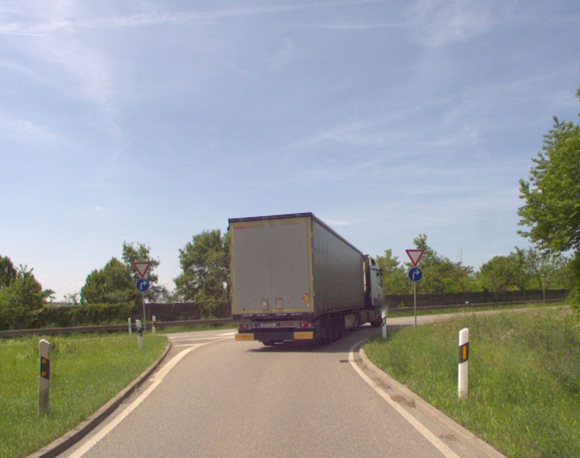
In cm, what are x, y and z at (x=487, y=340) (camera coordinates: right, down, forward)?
(466, 264, 1207)

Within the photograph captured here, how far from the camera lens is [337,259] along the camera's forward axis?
1910cm

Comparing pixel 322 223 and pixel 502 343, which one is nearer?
pixel 502 343

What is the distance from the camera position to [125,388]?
839 cm

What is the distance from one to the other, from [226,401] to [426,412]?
2950mm

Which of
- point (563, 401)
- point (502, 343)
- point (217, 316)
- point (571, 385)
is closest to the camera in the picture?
point (563, 401)

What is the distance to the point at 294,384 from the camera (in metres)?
8.89

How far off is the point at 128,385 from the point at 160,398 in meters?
1.18

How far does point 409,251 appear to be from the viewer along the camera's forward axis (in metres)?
22.3

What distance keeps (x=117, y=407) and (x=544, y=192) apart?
77.9 ft

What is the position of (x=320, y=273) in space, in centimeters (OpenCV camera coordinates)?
(86, 135, 1522)

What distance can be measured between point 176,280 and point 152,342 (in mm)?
33189

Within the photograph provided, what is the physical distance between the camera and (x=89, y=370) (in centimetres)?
1022

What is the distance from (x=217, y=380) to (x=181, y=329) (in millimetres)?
26530

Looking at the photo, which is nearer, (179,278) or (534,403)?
(534,403)

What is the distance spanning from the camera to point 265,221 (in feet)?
49.4

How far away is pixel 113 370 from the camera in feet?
31.8

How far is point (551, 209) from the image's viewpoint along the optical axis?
22227 mm

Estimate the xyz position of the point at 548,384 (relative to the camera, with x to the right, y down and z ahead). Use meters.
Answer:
(3.36, 2.02, 6.57)

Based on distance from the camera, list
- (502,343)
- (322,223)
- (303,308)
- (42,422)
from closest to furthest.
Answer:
1. (42,422)
2. (502,343)
3. (303,308)
4. (322,223)

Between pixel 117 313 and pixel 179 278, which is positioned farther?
pixel 179 278

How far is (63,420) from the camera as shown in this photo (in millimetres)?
5815

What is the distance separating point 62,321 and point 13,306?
764cm
